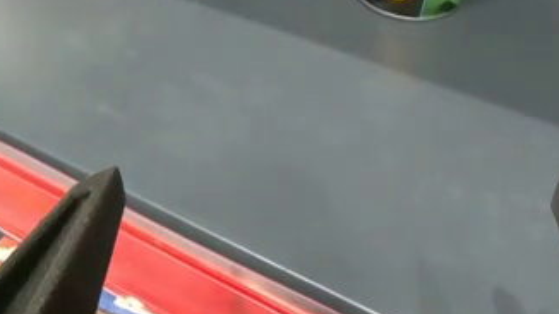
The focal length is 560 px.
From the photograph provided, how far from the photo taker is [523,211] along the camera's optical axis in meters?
0.240

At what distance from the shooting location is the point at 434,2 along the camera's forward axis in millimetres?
336

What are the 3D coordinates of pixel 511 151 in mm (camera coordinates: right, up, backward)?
(110, 2, -263)

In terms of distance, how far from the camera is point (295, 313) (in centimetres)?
20.8

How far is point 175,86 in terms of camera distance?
28.6 centimetres

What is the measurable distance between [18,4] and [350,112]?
20.2 cm

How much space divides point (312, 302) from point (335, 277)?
1.5 cm

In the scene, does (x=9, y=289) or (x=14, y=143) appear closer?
(x=9, y=289)

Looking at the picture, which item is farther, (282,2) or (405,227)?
(282,2)

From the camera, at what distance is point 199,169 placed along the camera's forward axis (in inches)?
9.97

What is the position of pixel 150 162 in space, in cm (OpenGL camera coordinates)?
(-5.8, -0.3, -25.4)

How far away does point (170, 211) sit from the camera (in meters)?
0.236

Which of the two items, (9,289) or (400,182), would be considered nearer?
(9,289)

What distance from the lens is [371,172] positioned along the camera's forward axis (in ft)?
0.839

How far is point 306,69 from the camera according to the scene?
0.977 ft

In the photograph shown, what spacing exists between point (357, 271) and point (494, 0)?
21.1 cm

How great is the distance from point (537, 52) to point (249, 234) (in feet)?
0.645

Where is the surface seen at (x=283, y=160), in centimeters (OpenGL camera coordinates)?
(0.2, -0.2, -25.9)

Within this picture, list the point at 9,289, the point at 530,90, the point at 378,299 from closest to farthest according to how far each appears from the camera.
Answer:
1. the point at 9,289
2. the point at 378,299
3. the point at 530,90

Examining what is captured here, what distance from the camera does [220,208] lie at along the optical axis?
240mm

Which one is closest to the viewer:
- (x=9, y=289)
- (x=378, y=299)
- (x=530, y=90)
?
(x=9, y=289)

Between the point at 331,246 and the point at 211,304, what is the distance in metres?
0.054

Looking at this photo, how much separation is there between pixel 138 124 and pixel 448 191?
0.482 feet
